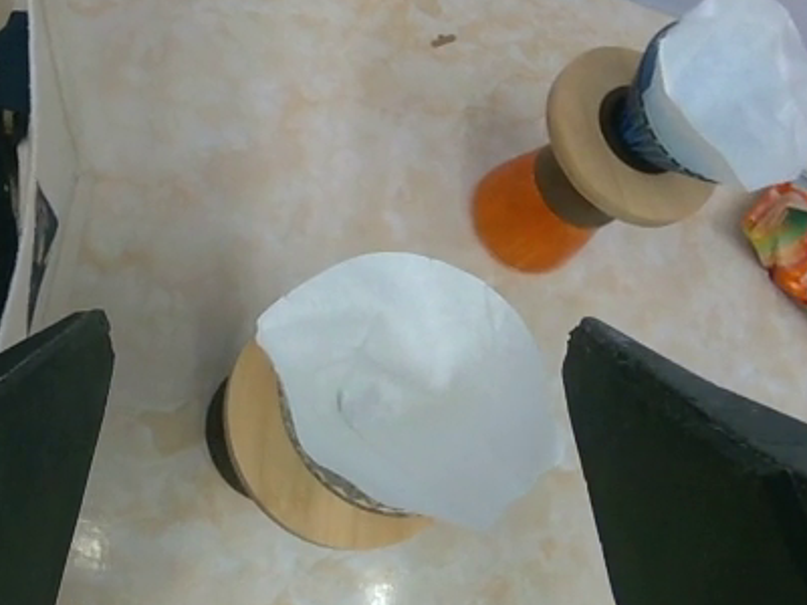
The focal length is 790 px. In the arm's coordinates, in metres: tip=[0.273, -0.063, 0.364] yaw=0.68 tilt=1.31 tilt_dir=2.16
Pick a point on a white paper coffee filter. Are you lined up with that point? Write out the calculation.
White paper coffee filter: pixel (408, 366)
Spot straight below the gripper: (135, 503)
Error right in the image ≈ 0.080 m
Error up in the image ≈ 0.037 m
Image right, in the arm's axes = (cos(yaw), sin(yaw)) = (cos(0.68), sin(0.68)) = (0.778, 0.629)
Image up, in the arm's axes = (-sin(yaw), cos(yaw)) = (-0.629, 0.778)
Move = error right × image right + error up × image up = 0.080 × (0.778, 0.629) + 0.037 × (-0.629, 0.778) = (0.039, 0.079) m
Target = tip + move = (0.273, -0.063) + (0.039, 0.079) = (0.312, 0.016) m
Distance to move = √(0.039² + 0.079²) = 0.088 m
Lined up (within 0.02 m)? 0.088 ≥ 0.02, so no
